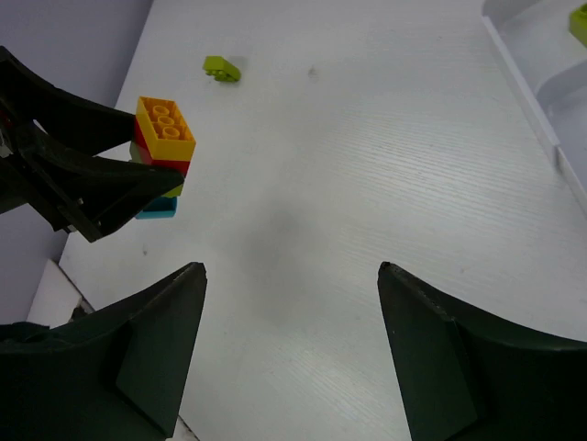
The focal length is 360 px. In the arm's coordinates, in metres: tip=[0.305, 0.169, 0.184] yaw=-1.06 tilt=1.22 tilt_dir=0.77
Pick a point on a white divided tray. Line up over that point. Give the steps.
White divided tray: at (543, 59)
Where the gripper would land: (425, 295)
Gap right in the image ≈ 0.109 m
Gap up in the image ≈ 0.169 m
Image right, in the arm's axes = (cos(yaw), sin(yaw)) = (cos(-1.06), sin(-1.06)) = (0.489, -0.872)
Image up, in the arm's axes = (-sin(yaw), cos(yaw)) = (0.872, 0.489)
Move = gap right × image right + gap up × image up = 0.109 × (0.489, -0.872) + 0.169 × (0.872, 0.489) = (0.201, -0.012) m
New position = tip + move = (0.305, 0.169) + (0.201, -0.012) = (0.506, 0.157) m
Distance to move = √(0.201² + (-0.012)²) = 0.201 m
Lined up before the move (within 0.02 m)? 0.201 ≥ 0.02, so no
